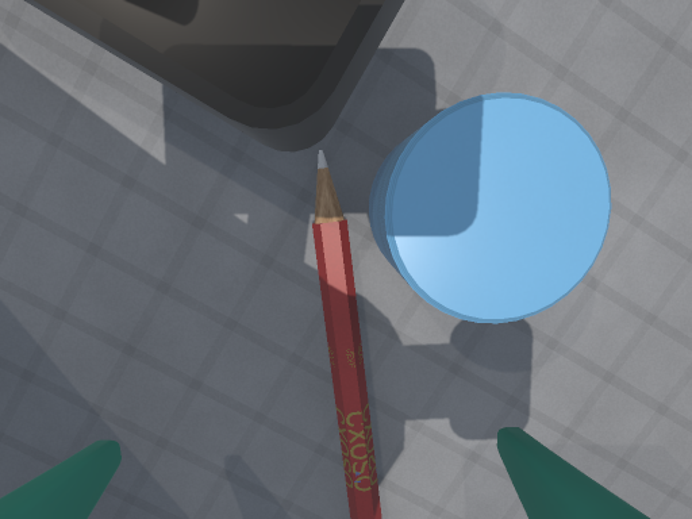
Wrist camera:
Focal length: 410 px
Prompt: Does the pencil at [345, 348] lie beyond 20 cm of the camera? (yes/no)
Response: No

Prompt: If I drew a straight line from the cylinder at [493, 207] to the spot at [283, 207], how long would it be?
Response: Roughly 6.5 cm.

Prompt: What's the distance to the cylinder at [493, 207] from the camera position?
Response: Maybe 8.9 cm.

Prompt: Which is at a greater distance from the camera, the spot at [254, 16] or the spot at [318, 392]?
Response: The spot at [318, 392], I'd say.

